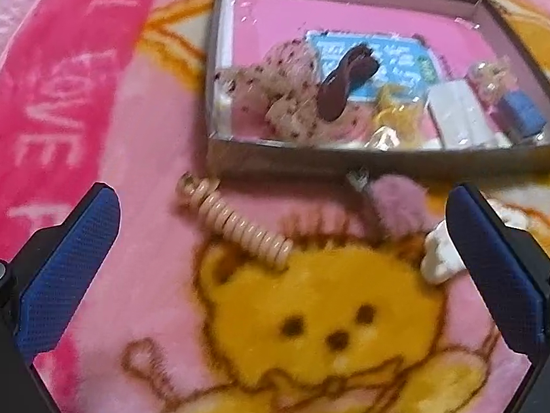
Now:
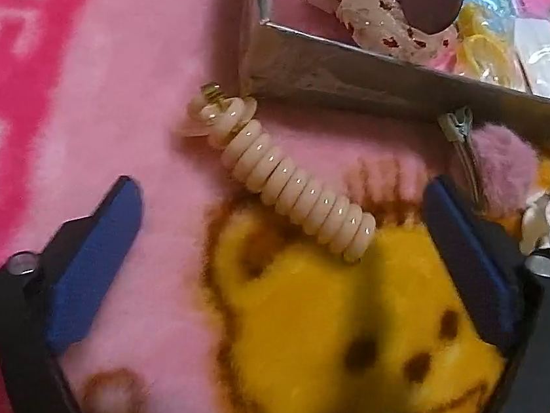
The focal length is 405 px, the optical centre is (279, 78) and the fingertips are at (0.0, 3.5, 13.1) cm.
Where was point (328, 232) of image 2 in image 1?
[260, 255]
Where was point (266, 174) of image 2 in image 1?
[222, 222]
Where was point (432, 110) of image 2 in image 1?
[341, 172]
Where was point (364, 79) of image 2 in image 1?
[285, 160]
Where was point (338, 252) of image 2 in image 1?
[270, 266]
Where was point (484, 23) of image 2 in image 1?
[392, 100]
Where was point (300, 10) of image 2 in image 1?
[244, 118]
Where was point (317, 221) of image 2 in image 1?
[254, 249]
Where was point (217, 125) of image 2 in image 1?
[193, 196]
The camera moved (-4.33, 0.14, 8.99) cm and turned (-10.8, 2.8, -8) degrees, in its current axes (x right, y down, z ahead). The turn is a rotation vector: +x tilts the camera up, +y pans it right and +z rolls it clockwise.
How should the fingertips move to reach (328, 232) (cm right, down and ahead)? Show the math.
Same point in image 1: (260, 255)
Lens distortion: large, but it has little effect on this depth
With the camera's turn undone = (260, 255) rotated by (10.8, -2.8, 8) degrees = (224, 166)
Shift in x = 224 − 328 = -104 px
Pixels from centre = 224 − 279 = -55 px
Depth = (focal length × move right − pixels from centre × move ahead) / shift = (405 × (-4.33) − (-55) × 8.99) / (-104) = (-1753.65 − (-494.45)) / (-104) = -1259.2 / (-104) = 12.1 cm
Right of the camera ≈ 1.6 cm
Down from the camera ≈ 4.9 cm
Offset = (right, down, depth) − fingertips = (1.6, 4.9, 12.1) − (0.0, 3.5, 13.1) = (1.6, 1.4, -1.0) cm
Would closing now pinch that exact spot? maybe
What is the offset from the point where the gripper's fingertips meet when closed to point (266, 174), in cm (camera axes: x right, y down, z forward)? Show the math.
Same point in image 1: (222, 222)
Lens distortion: small
With the camera's turn undone = (222, 222) rotated by (10.8, -2.8, 8) degrees = (191, 131)
Shift in x = 191 − 266 = -75 px
Pixels from centre = 191 − 279 = -88 px
Depth = (focal length × move right − pixels from centre × move ahead) / shift = (405 × (-4.33) − (-88) × 8.99) / (-75) = (-1753.65 − (-791.12)) / (-75) = -962.53 / (-75) = 12.8 cm
Right of the camera = (x − centre x) × depth / focal length = (266 − 279) × 12.8 / 405 = -0.4 cm
Down from the camera = (y − centre y) × depth / focal length = (174 − 78) × 12.8 / 405 = 3.0 cm
Offset = (right, down, depth) − fingertips = (-0.4, 3.0, 12.8) − (0.0, 3.5, 13.1) = (-0.4, -0.5, -0.3) cm
Would closing now pinch that exact spot? yes
